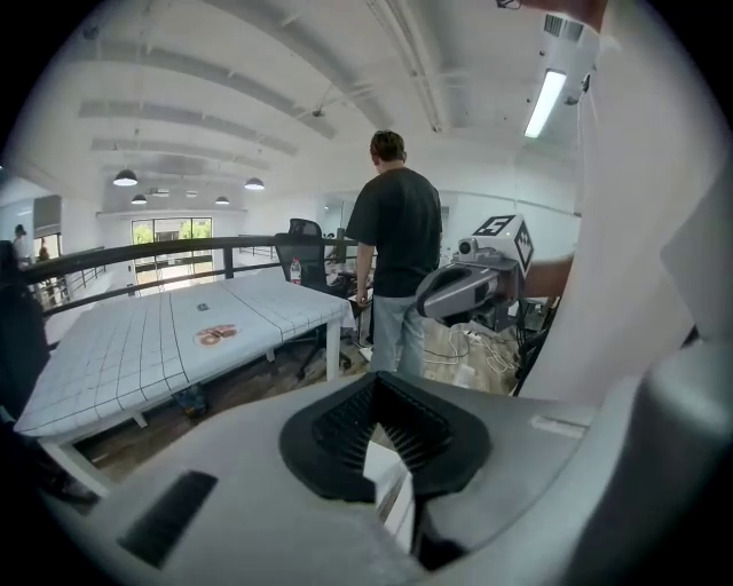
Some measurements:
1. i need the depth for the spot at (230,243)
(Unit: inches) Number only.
38.7
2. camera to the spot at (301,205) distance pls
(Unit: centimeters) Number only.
429.0
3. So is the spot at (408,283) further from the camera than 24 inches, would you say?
yep
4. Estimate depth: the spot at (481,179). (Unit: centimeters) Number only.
262.3
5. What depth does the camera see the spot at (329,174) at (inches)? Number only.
150.9
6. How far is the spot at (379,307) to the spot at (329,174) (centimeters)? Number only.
433.0
